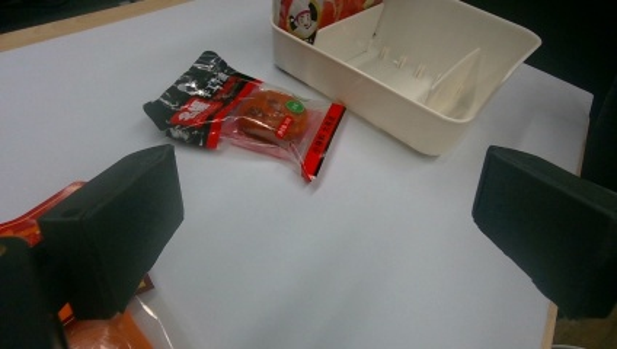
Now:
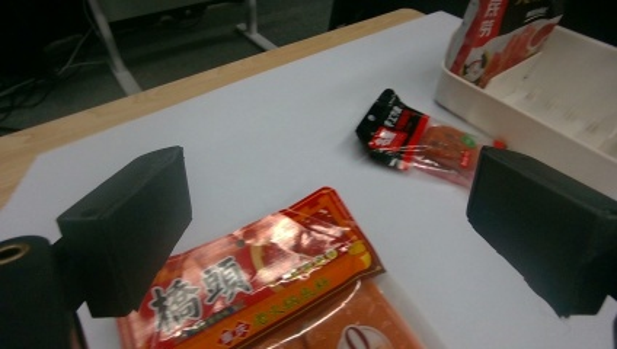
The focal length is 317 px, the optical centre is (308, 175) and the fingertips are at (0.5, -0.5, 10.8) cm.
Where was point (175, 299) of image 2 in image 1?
out of view
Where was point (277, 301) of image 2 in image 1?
out of view
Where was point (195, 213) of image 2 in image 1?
out of view
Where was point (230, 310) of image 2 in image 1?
out of view
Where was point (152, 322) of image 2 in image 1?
out of view
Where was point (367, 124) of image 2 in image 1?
[169, 96]
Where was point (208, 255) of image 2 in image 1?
out of view
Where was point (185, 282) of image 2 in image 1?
out of view
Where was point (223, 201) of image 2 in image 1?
out of view
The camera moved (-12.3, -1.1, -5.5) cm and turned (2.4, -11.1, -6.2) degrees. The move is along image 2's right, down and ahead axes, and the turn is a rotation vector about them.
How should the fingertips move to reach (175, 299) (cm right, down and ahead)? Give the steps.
Same point in image 1: out of view, so can't triangulate
Depth by eye: about 21.8 cm
Right of the camera = (x - centre x) * depth / focal length = (175 - 308) * 21.8 / 317 = -9.1 cm
Down from the camera = (y - centre y) * depth / focal length = (299 - 175) * 21.8 / 317 = 8.5 cm
Offset = (right, down, depth) - fingertips = (-9.1, 8.5, 21.8) - (0.5, -0.5, 10.8) = (-9.6, 9.0, 11.0) cm
If I closed now, would that point be between the fingertips? no
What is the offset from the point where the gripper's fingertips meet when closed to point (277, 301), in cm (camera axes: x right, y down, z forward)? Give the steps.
Same point in image 1: out of view, so can't triangulate
Depth by eye: about 22.0 cm
Right of the camera: about -2.2 cm
Down from the camera: about 8.9 cm
Offset = (right, down, depth) - fingertips = (-2.2, 8.9, 22.0) - (0.5, -0.5, 10.8) = (-2.7, 9.4, 11.2) cm
If I closed now, would that point be between the fingertips? no
